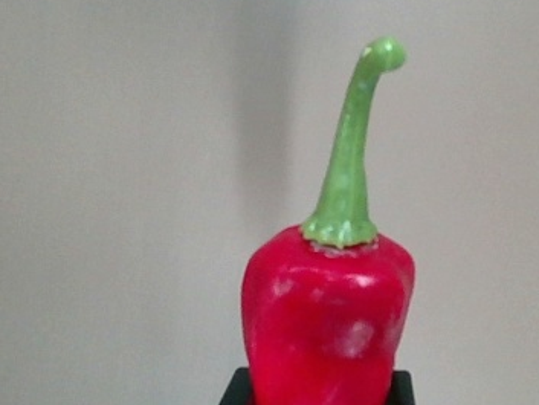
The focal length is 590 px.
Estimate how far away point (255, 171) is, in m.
0.35
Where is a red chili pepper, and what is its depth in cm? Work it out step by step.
Position in the image: (322, 396)
Opposite edges: (242, 301), (409, 301)
Span in the image = 409 − 242 = 167 px
Real span ≈ 4.0 cm
Distance = focal length × real span ÷ span in the image = 590 × 4.0 ÷ 167 = 14.1 cm
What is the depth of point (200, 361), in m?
0.36
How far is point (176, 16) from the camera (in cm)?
33.0
